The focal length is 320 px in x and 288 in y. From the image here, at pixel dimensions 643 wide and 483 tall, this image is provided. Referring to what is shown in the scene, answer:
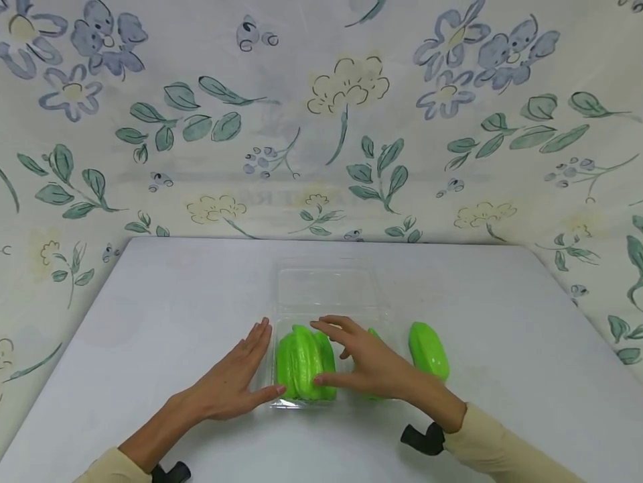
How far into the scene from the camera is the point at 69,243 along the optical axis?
1.797 feet

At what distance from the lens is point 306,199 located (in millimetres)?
693

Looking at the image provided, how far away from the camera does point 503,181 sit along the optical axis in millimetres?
689

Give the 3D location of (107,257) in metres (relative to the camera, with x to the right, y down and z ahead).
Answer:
(-0.469, 0.039, 0.665)

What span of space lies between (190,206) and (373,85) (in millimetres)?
453

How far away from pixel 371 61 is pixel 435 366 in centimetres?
53.5

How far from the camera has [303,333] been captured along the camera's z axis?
1.640 ft

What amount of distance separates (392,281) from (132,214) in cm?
60.0

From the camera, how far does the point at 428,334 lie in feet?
1.86

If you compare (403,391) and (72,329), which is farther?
(72,329)

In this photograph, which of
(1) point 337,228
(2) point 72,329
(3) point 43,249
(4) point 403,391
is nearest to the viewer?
(4) point 403,391

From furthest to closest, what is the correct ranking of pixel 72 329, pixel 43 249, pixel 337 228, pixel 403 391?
pixel 337 228
pixel 72 329
pixel 43 249
pixel 403 391

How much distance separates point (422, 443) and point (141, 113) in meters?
0.69

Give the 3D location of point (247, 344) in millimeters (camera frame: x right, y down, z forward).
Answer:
(-117, 181, 494)

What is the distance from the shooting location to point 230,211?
70.7cm

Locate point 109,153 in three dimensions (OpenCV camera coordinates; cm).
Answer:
(-39.2, -18.1, 56.1)

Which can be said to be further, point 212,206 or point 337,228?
point 337,228

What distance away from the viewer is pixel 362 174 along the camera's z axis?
652 millimetres

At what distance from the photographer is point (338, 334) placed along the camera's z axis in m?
0.45

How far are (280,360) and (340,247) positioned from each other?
0.35m

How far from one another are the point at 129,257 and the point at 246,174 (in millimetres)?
355

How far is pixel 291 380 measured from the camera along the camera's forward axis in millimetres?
471

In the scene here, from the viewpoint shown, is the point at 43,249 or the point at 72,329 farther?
the point at 72,329
